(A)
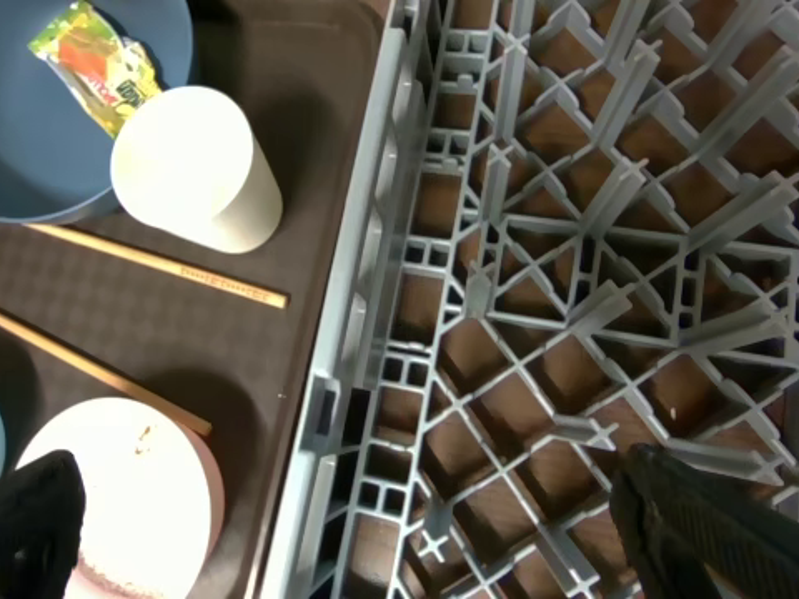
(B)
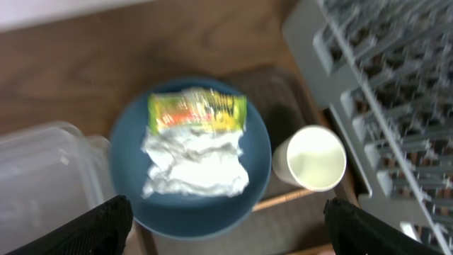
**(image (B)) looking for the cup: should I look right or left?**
right

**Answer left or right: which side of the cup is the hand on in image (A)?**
right

